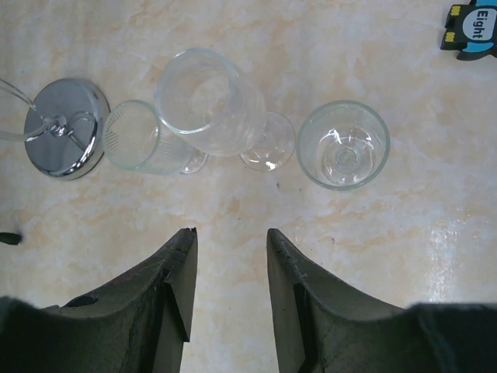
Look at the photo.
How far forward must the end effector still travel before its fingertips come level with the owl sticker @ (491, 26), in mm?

225 mm

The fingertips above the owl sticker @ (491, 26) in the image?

No

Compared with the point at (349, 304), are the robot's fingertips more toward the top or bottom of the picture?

Top

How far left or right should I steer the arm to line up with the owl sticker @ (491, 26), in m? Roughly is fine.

Right 0.23 m

